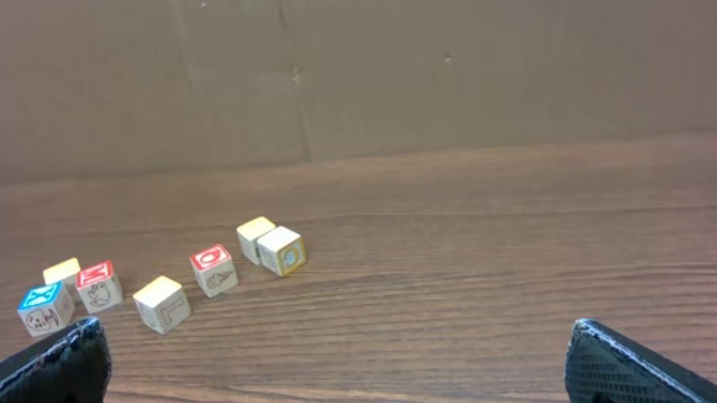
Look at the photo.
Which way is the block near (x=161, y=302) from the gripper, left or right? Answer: I'd say left.
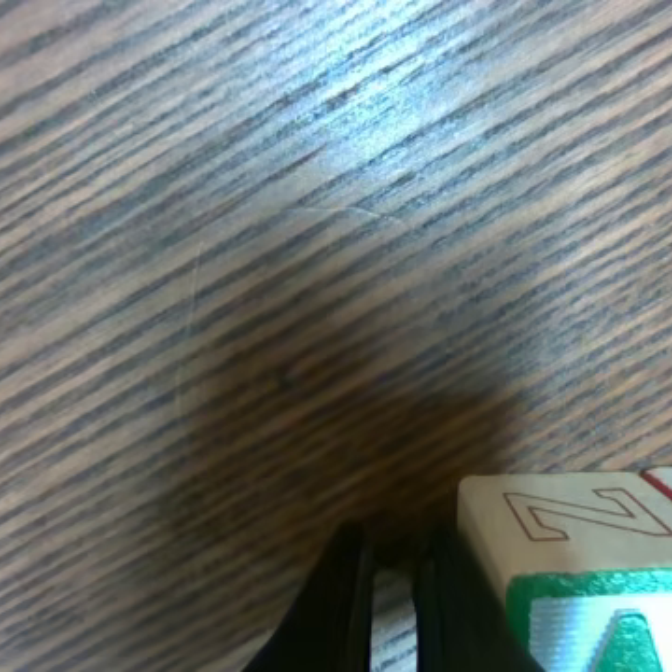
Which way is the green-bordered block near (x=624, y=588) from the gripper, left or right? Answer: I'd say right.
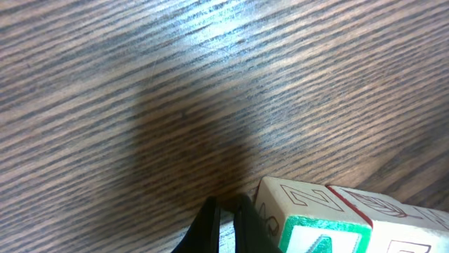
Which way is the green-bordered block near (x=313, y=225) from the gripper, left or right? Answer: I'd say right.
